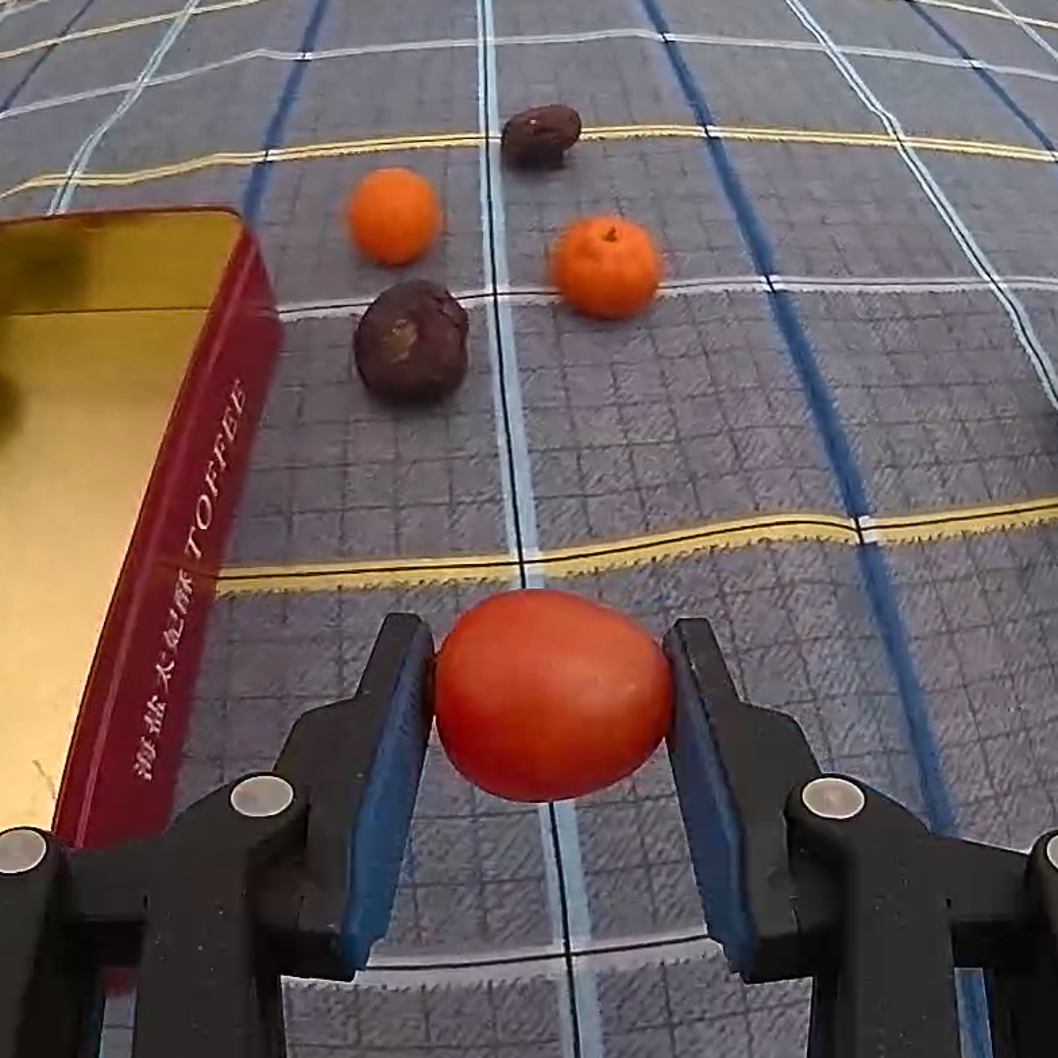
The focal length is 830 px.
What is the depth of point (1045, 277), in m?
0.314
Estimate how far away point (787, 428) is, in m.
0.258
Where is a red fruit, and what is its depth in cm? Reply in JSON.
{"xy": [549, 687], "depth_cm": 9.8}
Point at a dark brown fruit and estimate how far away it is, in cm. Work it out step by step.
Pixel: (414, 333)
Endpoints: (411, 281), (411, 404)
Size in the image = 404 − 281 = 123 px
Physical size ≈ 3.9 cm
Distance = focal length × physical size / size in the image = 830 × 3.9 / 123 = 26.3 cm
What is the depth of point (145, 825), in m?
0.165
